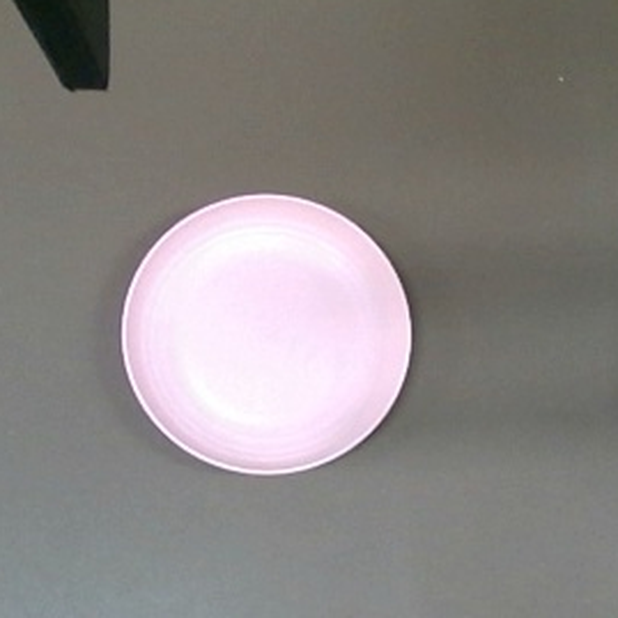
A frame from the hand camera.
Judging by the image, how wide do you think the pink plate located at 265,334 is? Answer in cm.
19.8 cm
